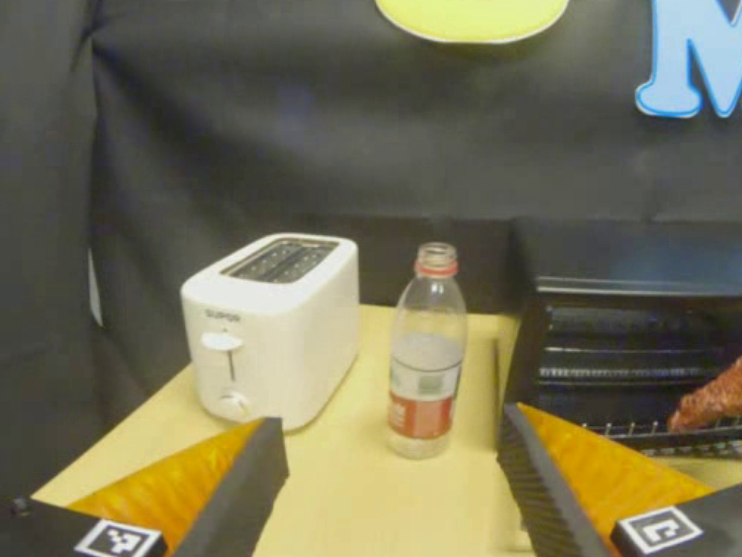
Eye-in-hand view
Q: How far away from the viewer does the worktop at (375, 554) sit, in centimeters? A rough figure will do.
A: ~27 cm.
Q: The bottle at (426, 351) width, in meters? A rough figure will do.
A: ~0.06 m.
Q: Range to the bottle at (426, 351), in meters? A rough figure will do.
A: ~0.37 m.
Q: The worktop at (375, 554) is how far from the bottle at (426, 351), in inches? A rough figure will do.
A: ~8 in.
